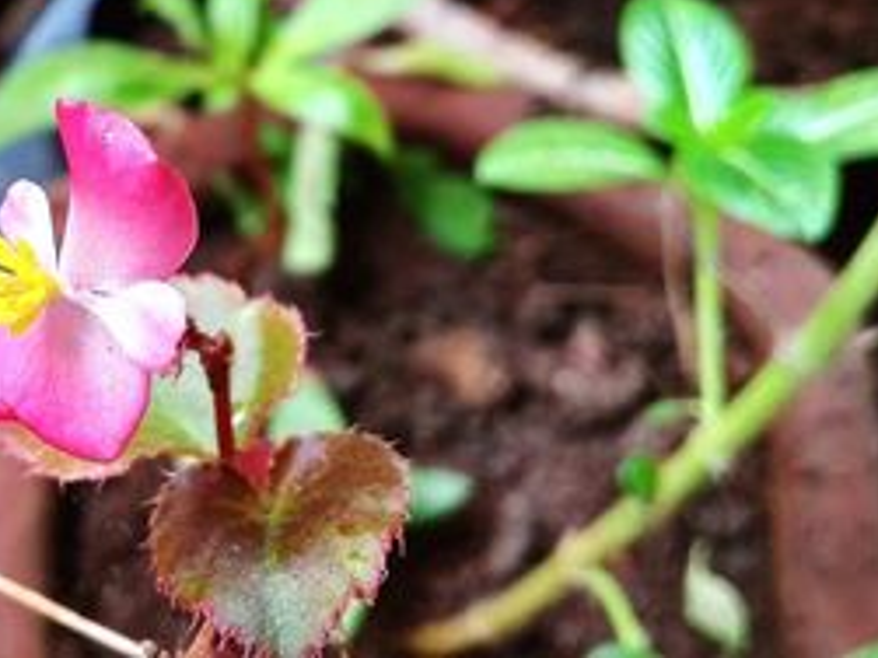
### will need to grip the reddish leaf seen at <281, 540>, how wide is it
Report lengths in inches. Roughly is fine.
Looks like 1 in.

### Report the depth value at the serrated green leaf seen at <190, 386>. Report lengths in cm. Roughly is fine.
Roughly 26 cm.

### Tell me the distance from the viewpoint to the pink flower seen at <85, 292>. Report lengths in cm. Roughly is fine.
It's roughly 22 cm from the lens.

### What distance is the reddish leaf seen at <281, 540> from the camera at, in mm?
The camera is 248 mm from the reddish leaf seen at <281, 540>.

